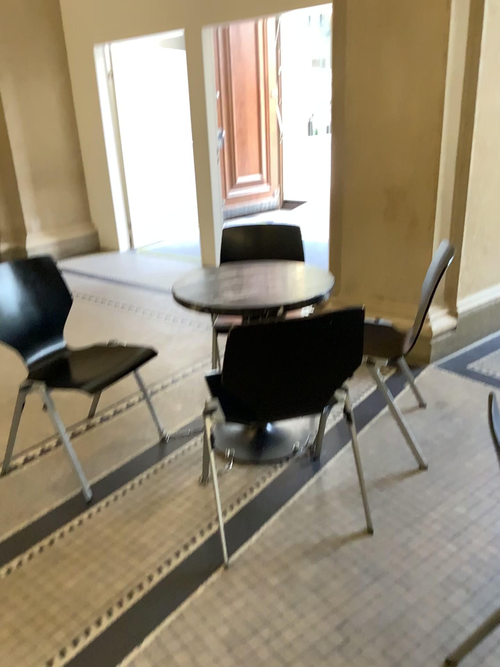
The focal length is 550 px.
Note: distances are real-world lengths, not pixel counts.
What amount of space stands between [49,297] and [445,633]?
1875 millimetres

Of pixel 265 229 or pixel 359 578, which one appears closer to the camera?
pixel 359 578

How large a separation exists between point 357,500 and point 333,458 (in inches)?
10.5

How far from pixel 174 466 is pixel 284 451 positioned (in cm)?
46

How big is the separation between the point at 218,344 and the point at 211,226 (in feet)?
2.01

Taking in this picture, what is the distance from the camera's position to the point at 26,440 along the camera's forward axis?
2.58 meters

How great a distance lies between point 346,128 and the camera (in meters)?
3.04

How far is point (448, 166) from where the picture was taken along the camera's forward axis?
2869 millimetres

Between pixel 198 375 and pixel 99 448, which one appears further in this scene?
pixel 198 375

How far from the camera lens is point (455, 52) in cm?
265

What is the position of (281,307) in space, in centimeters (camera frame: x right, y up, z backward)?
(11, 8, -193)

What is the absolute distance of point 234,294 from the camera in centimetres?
204

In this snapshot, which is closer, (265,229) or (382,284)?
(265,229)

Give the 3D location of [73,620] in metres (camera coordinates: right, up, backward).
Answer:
(-0.52, -0.84, -1.60)

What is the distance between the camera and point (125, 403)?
9.18 ft

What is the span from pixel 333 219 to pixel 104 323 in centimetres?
179

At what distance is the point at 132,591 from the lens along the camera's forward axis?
1.69 meters

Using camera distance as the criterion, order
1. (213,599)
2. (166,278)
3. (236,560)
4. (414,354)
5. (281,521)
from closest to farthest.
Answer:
(213,599)
(236,560)
(281,521)
(414,354)
(166,278)

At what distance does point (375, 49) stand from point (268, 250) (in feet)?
3.81

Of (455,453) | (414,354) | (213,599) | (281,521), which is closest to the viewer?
(213,599)

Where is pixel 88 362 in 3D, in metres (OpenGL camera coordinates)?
(-0.71, -0.13, -2.43)

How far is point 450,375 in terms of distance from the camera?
2.94m

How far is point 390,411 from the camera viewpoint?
2352mm
